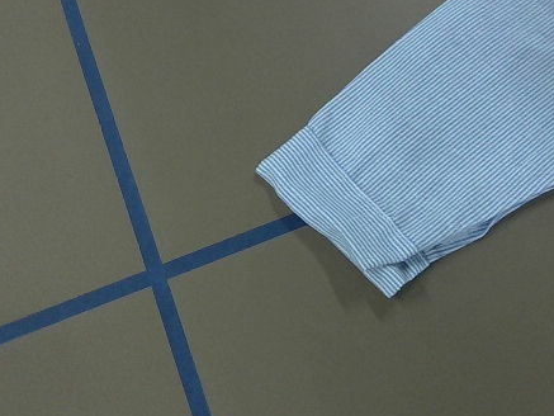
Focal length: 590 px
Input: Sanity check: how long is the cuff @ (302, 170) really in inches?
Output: 4.4
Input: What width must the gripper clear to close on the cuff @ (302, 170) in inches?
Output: 1.4
